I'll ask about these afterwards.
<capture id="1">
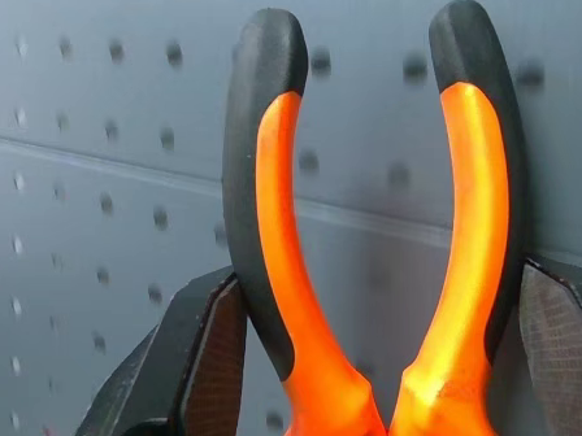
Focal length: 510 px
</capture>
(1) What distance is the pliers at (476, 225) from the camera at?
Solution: 8.8 cm
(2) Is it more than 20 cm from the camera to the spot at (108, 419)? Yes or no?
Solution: No
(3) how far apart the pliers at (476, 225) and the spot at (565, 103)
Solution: 3.6 cm
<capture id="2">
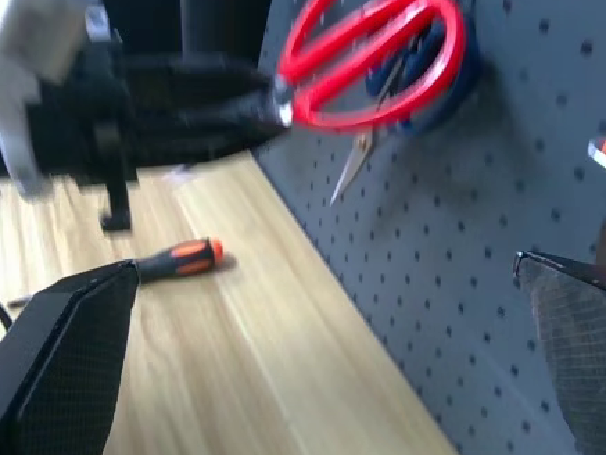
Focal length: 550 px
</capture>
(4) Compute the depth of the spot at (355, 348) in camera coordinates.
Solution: 43.6 cm
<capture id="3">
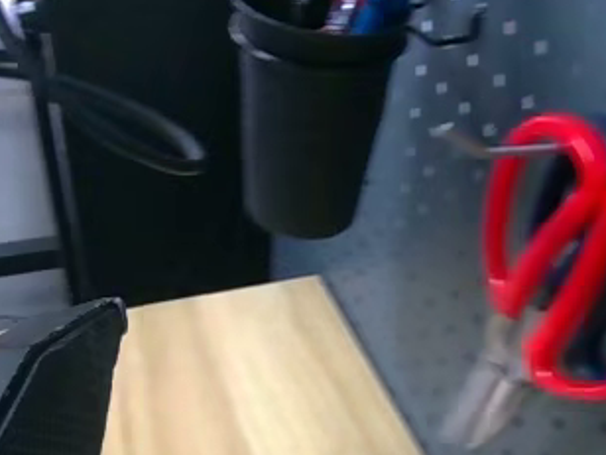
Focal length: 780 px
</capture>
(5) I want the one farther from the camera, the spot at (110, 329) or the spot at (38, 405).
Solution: The spot at (110, 329)
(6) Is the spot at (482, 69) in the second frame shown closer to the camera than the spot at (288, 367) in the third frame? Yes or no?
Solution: Yes
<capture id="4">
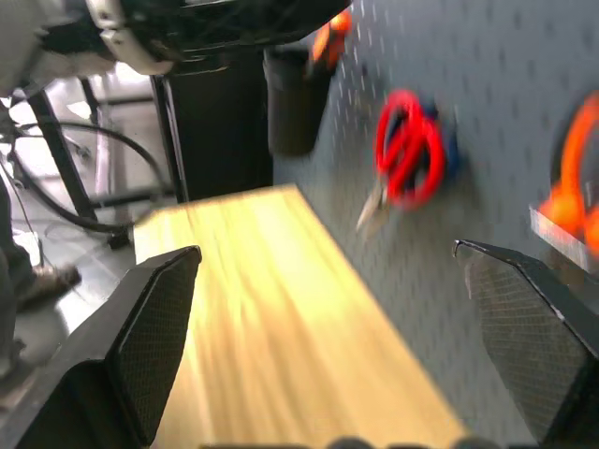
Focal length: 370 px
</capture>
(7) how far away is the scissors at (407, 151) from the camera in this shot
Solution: 28.8 cm
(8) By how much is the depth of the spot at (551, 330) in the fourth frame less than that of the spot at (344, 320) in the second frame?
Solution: 38.9 cm
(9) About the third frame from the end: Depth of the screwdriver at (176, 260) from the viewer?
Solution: 46.7 cm
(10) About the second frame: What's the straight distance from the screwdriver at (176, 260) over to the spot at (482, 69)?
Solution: 29.2 cm
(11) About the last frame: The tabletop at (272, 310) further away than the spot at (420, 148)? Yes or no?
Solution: Yes
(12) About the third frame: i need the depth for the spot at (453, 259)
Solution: 41.2 cm
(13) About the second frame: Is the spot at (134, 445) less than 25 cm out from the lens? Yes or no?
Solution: No
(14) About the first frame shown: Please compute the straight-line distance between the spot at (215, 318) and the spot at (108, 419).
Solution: 2.0 cm
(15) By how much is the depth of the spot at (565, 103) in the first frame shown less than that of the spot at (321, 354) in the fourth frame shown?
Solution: 31.6 cm
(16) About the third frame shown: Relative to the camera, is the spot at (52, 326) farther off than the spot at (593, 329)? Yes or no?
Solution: No
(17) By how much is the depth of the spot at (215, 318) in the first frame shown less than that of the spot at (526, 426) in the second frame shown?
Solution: 24.5 cm
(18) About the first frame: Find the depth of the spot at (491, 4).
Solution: 10.5 cm
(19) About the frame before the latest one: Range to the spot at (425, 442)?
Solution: 48.6 cm
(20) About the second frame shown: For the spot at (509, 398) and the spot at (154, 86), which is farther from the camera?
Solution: The spot at (509, 398)
